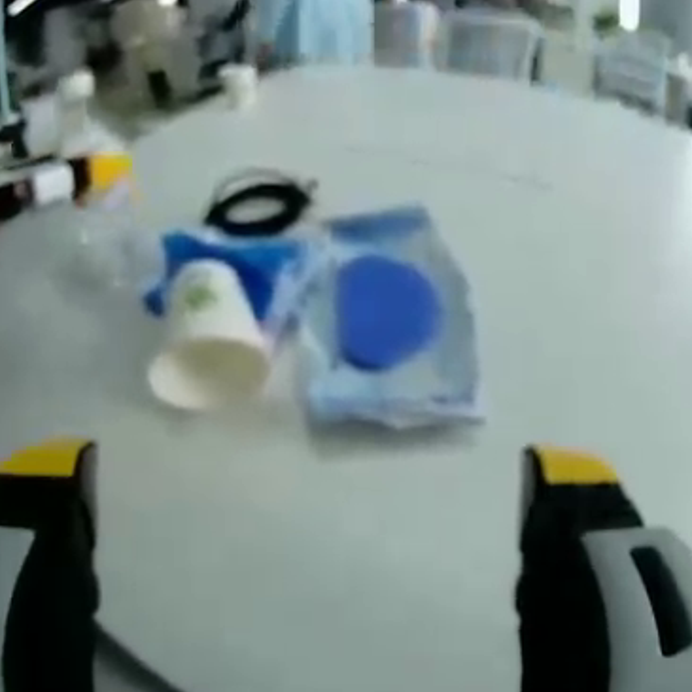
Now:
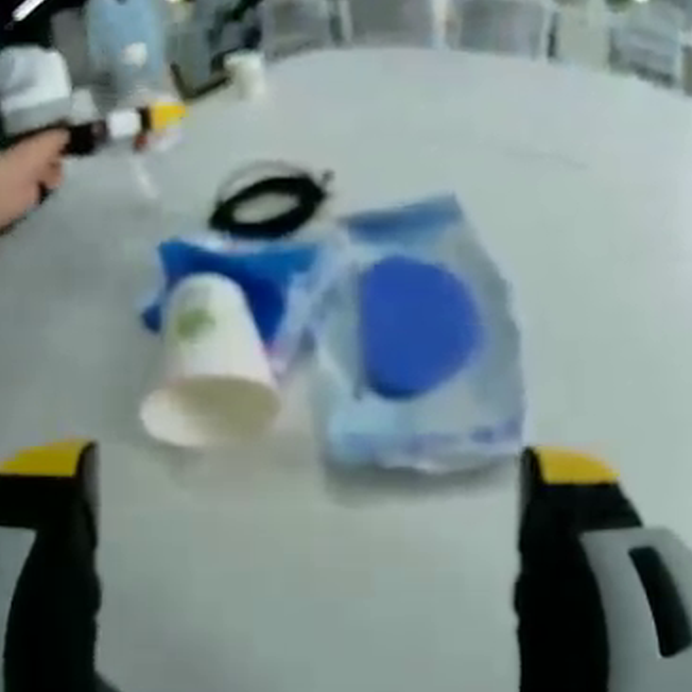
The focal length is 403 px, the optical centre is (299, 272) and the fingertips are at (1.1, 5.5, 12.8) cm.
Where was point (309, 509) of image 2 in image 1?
[293, 459]
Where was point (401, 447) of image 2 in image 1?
[371, 407]
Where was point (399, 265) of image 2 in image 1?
[373, 263]
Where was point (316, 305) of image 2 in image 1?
[300, 293]
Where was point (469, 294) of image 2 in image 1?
[433, 288]
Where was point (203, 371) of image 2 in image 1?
[207, 333]
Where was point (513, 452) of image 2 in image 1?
[467, 416]
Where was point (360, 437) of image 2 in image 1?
[336, 400]
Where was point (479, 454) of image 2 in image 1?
[436, 413]
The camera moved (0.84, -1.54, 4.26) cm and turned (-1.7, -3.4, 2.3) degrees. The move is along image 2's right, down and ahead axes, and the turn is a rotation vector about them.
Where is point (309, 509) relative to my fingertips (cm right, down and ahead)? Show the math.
In image 1: (293, 459)
Lens distortion: too large to triangulate
Depth ~ 17.5 cm
Right of the camera ~ 0.5 cm
Down from the camera ~ 11.8 cm
From the fingertips = (right, down, depth) - fingertips = (0.5, 11.8, 17.5) - (1.1, 5.5, 12.8) = (-0.6, 6.3, 4.7) cm
Would closing now pinch that exact spot? no
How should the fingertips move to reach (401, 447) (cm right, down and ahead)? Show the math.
In image 1: (371, 407)
Lens distortion: too large to triangulate
Depth ~ 17.6 cm
Right of the camera ~ 4.9 cm
Down from the camera ~ 8.4 cm
From the fingertips = (right, down, depth) - fingertips = (4.9, 8.4, 17.6) - (1.1, 5.5, 12.8) = (3.8, 2.9, 4.8) cm
Would closing now pinch that exact spot? no
